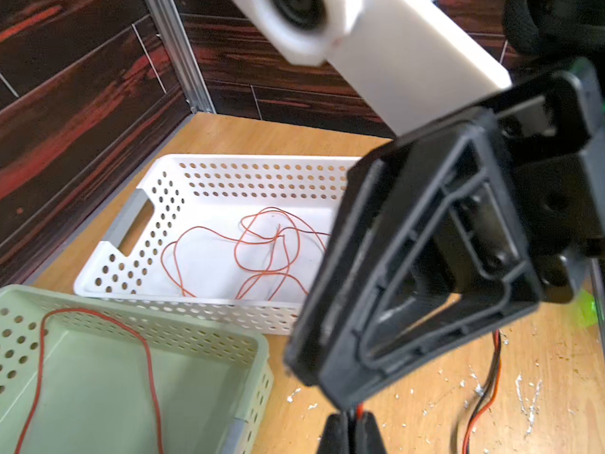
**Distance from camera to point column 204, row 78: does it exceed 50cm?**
yes

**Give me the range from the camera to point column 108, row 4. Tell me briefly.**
Approximately 56.2cm.

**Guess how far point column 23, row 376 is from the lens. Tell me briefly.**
Roughly 37.6cm.

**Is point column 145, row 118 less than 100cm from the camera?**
yes

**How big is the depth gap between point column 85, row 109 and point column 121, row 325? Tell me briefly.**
20.9cm.

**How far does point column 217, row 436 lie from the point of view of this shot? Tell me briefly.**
The depth is 30.8cm.

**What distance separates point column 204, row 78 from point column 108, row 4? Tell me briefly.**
Roughly 18.6cm.

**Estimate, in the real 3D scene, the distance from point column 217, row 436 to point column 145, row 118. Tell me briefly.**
Somewhere around 54.3cm.

